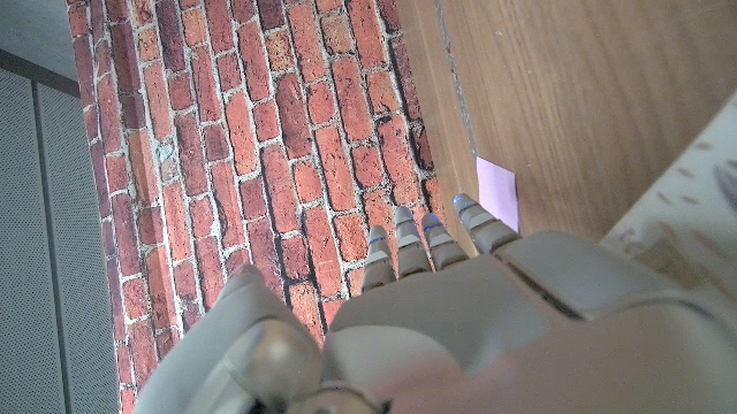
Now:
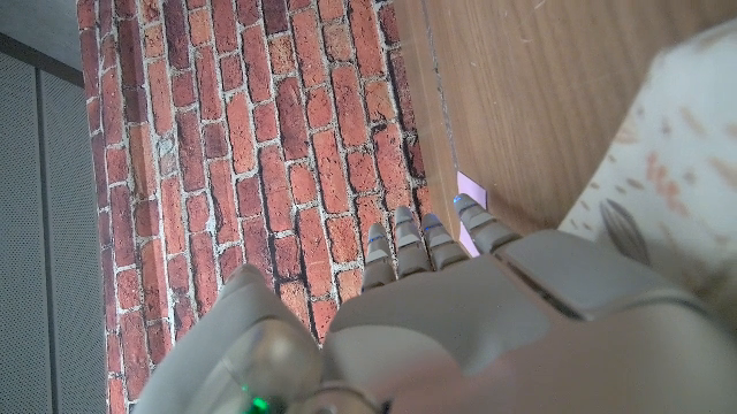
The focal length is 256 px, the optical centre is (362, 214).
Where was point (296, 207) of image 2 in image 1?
[302, 206]
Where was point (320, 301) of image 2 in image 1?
[331, 302]
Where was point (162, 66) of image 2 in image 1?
[158, 69]
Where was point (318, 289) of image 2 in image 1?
[328, 289]
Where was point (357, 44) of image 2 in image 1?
[357, 34]
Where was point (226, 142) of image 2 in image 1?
[226, 143]
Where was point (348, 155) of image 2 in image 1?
[353, 150]
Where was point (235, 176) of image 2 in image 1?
[238, 178]
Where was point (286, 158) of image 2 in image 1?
[289, 156]
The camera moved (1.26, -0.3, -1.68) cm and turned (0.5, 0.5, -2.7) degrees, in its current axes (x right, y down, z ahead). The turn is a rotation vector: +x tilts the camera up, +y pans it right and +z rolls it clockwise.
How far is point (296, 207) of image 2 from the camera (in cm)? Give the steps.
Same point in image 1: (302, 206)
Lens distortion: small
Without the rotation = (302, 206) rotated by (-0.5, -0.5, 2.7) degrees = (300, 205)
Shift in x = 300 − 296 = 4 px, too small to triangulate
Estimated depth ≈ 58.3 cm
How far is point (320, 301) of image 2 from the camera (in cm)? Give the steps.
Same point in image 1: (331, 302)
Lens distortion: small
Without the rotation = (331, 302) rotated by (-0.5, -0.5, 2.7) degrees = (324, 303)
Shift in x = 324 − 320 = 4 px, too small to triangulate
Estimated depth ≈ 56.0 cm
